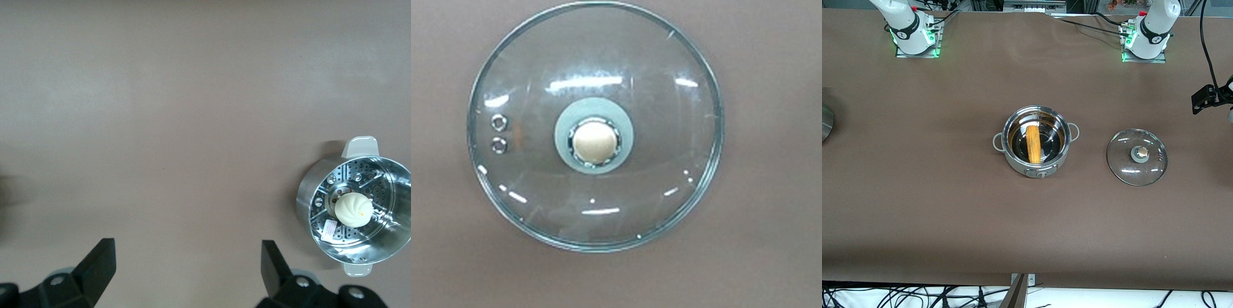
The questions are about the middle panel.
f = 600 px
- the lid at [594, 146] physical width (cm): 23.7
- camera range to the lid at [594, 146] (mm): 535
